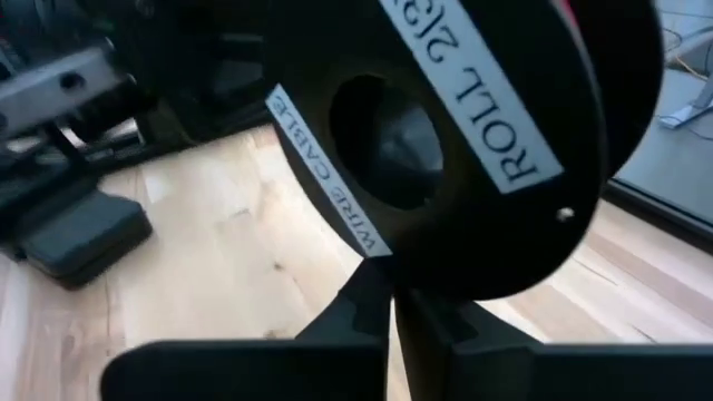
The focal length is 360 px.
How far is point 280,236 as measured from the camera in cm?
35.9

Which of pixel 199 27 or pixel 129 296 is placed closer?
pixel 199 27

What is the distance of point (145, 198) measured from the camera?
0.418 metres

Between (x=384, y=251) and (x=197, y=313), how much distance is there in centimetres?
26.6

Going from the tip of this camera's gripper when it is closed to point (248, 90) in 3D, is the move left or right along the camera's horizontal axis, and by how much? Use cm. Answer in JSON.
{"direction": "left", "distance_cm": 4.3}

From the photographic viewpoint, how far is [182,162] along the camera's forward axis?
1.563 feet

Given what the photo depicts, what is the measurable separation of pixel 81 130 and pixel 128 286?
0.864ft

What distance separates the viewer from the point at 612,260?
315mm

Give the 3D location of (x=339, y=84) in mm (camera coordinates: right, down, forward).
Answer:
(-3, -21, 64)

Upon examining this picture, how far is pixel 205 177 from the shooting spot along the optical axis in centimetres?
44.6

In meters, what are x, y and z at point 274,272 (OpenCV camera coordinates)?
(-0.075, 0.063, 0.324)

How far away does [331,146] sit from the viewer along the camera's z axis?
0.075 metres

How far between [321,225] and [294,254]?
0.045 metres

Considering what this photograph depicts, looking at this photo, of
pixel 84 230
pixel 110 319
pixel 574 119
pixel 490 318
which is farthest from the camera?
pixel 84 230

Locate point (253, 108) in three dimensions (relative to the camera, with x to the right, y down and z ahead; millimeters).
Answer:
(-33, -29, 112)

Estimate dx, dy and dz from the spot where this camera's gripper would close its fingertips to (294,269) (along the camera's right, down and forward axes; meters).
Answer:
(-0.068, 0.042, 0.217)

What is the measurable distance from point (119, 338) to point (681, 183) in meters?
2.089

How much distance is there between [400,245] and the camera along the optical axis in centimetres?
7.8

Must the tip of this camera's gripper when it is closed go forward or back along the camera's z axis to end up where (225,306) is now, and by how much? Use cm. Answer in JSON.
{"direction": "forward", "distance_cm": 18.9}

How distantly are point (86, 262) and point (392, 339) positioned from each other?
27.4cm

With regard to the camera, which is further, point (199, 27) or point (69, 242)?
point (69, 242)

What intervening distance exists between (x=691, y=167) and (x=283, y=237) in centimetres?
209.8

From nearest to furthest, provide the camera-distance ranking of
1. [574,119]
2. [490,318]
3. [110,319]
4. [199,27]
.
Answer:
[574,119] < [490,318] < [199,27] < [110,319]

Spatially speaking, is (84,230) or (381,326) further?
(84,230)

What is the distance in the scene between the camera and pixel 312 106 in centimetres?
7.2

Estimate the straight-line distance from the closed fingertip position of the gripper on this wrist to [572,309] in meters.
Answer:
0.241

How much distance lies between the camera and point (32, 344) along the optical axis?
28.0cm
